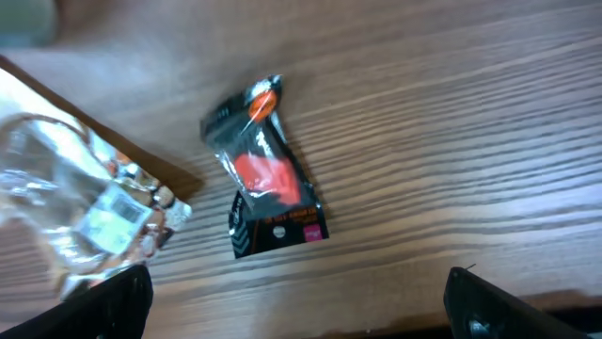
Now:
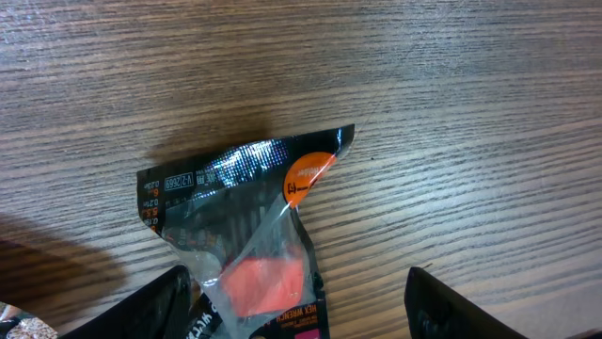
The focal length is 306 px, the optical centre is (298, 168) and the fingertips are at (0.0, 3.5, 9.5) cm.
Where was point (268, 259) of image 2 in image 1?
[257, 156]
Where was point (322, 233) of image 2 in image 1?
[309, 155]
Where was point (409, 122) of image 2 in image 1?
[349, 78]
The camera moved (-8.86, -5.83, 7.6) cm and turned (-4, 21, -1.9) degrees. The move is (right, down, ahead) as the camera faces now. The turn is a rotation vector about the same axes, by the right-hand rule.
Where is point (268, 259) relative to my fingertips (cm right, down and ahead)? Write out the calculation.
In image 1: (257, 156)
Lens distortion: small
Without the rotation = (257, 156) rotated by (4, -21, 1.9) degrees = (131, 128)
Parallax in x = 131 - 268 = -137 px
Pixels from centre = 131 - 298 = -167 px
Depth = (focal length * move right - pixels from centre * move ahead) / parallax = (306 * (-8.86) - (-167) * 7.6) / (-137) = (-2711.16 - (-1269.2)) / (-137) = -1441.96 / (-137) = 10.5 cm
Right of the camera = (x - centre x) * depth / focal length = (268 - 298) * 10.5 / 306 = -1.0 cm
Down from the camera = (y - centre y) * depth / focal length = (259 - 168) * 10.5 / 306 = 3.1 cm
Offset = (right, down, depth) - fingertips = (-1.0, 3.1, 10.5) - (0.0, 3.5, 9.5) = (-1.0, -0.4, 1.0) cm
If I closed now, would that point be between the fingertips? maybe
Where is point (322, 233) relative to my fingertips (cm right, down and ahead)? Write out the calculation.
In image 1: (309, 155)
Lens distortion: small
Without the rotation = (309, 155) rotated by (4, -21, 1.9) degrees = (194, 130)
Parallax in x = 194 - 322 = -128 px
Pixels from centre = 194 - 298 = -104 px
Depth = (focal length * move right - pixels from centre * move ahead) / parallax = (306 * (-8.86) - (-104) * 7.6) / (-128) = (-2711.16 - (-790.4)) / (-128) = -1920.76 / (-128) = 15.0 cm
Right of the camera = (x - centre x) * depth / focal length = (322 - 298) * 15.0 / 306 = 1.2 cm
Down from the camera = (y - centre y) * depth / focal length = (233 - 168) * 15.0 / 306 = 3.2 cm
Offset = (right, down, depth) - fingertips = (1.2, 3.2, 15.0) - (0.0, 3.5, 9.5) = (1.2, -0.3, 5.5) cm
If I closed now, would that point be between the fingertips? no
